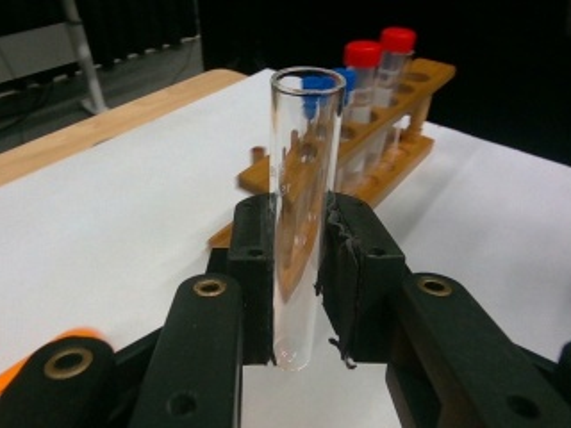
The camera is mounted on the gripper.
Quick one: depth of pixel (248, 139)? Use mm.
404

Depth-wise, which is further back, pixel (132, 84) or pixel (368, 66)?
pixel (132, 84)

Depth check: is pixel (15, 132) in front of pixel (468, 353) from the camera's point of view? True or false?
False.

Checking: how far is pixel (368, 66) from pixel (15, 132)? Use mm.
1841

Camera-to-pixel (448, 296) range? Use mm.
72

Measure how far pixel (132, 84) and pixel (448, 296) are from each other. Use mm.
2191

